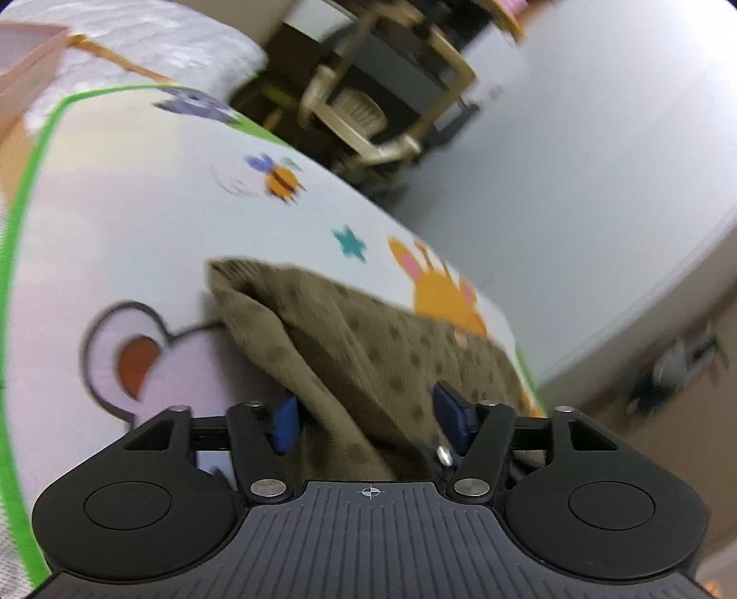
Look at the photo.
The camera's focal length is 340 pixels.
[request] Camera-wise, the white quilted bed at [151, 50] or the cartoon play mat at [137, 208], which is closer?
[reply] cartoon play mat
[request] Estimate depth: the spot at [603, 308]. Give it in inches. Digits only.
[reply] 30.4
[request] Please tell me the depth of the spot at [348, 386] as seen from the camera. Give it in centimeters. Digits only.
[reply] 16.2
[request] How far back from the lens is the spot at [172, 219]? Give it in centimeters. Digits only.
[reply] 22.5
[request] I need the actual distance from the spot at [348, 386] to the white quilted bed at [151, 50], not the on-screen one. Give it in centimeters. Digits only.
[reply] 66.6
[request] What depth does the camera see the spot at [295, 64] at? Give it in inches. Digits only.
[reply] 47.3
